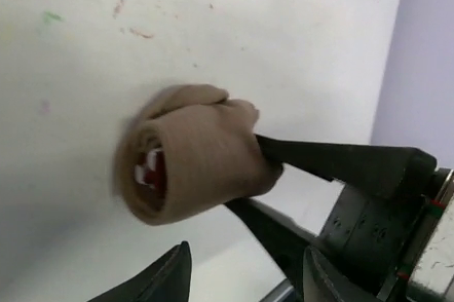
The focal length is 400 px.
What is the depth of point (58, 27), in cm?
14.0
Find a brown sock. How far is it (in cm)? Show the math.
Location: (217, 165)
Edge pixels: (115, 173), (253, 129)
Size in pixels = √((253 - 115)² + (173 - 129)²) = 145 px
True size ≈ 6.8 cm
Distance = focal length × true size / size in pixels = 400 × 6.8 / 145 = 18.8 cm
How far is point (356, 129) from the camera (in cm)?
52.9
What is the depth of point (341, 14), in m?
0.371
